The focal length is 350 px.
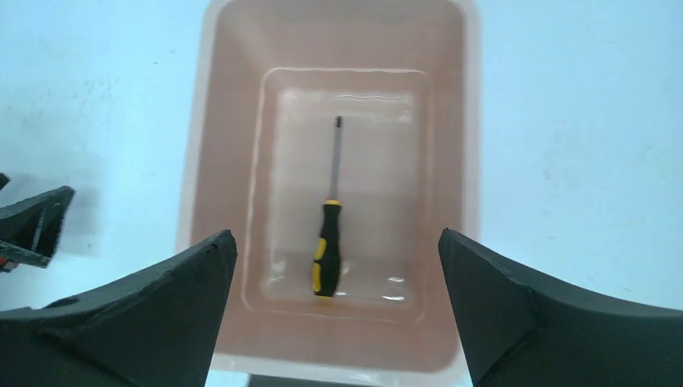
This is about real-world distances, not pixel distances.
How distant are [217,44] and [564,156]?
36.5cm

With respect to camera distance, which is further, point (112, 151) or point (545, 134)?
point (112, 151)

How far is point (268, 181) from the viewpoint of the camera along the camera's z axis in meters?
0.396

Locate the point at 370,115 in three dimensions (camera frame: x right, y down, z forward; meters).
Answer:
(0.033, -0.093, 0.401)

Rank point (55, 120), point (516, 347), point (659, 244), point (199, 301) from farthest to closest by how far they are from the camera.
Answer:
point (55, 120) → point (659, 244) → point (199, 301) → point (516, 347)

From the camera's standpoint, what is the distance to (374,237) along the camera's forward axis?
1.257ft

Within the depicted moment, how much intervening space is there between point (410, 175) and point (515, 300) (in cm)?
30.7

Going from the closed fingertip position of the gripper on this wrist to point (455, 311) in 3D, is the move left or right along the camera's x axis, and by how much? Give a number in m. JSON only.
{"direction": "right", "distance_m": 0.044}

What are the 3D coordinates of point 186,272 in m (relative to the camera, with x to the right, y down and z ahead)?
(-0.046, 0.022, 0.102)

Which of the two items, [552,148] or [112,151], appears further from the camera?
[112,151]

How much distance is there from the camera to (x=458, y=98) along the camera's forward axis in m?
0.270

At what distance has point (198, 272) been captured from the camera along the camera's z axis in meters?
0.110

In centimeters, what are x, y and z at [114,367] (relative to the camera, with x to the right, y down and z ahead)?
(-4.6, 3.5, 7.0)

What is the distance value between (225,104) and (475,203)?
0.727 ft

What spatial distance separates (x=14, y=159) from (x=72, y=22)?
0.639ft

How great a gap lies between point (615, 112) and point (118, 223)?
58.5 centimetres

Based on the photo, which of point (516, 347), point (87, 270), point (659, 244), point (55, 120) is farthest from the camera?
point (55, 120)

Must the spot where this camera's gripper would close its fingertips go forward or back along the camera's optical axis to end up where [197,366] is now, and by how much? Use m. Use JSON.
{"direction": "back", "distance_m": 0.040}

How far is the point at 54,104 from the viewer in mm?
446

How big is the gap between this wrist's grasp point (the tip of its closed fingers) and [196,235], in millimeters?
170

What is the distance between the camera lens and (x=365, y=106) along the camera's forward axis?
403 millimetres

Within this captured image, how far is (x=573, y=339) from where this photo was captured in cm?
6.4

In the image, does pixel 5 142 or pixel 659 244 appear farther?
pixel 5 142

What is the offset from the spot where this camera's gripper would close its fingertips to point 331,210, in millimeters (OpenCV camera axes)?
(-10, -2, 237)

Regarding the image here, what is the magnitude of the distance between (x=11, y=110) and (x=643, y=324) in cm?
63.4

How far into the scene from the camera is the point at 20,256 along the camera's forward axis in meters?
0.315

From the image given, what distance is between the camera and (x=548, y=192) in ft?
1.227
